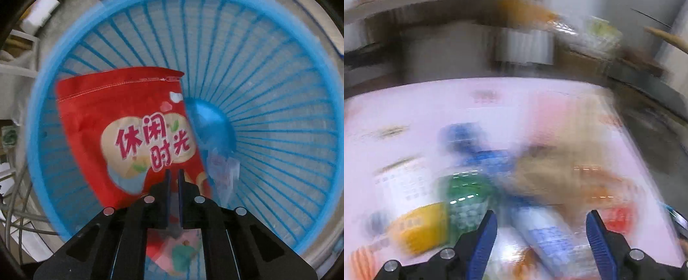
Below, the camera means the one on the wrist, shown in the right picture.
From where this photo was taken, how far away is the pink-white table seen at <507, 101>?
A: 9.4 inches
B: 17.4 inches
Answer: B
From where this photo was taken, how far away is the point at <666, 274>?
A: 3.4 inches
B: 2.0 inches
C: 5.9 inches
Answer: B
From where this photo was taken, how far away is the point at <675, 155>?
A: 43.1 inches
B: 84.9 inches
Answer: A
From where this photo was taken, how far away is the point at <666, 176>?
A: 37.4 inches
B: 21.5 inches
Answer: A
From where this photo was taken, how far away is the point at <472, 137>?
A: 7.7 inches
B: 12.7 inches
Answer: B
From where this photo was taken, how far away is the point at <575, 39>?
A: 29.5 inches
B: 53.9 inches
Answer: B
